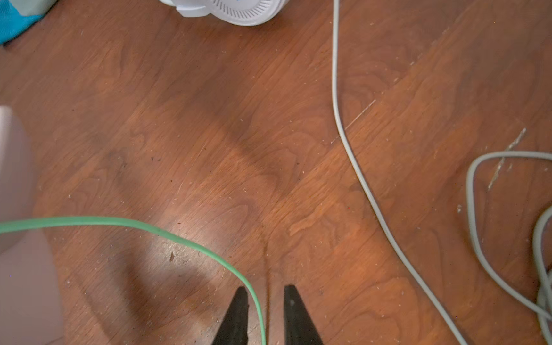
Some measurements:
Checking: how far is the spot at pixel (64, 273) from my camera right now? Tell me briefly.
Close to 223 millimeters.
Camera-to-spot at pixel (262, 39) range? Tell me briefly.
Around 223 millimeters.
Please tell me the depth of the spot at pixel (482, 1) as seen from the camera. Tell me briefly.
The camera is 195 millimeters from the spot at pixel (482, 1).
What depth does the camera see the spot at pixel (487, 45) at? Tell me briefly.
It's roughly 190 millimeters from the lens.
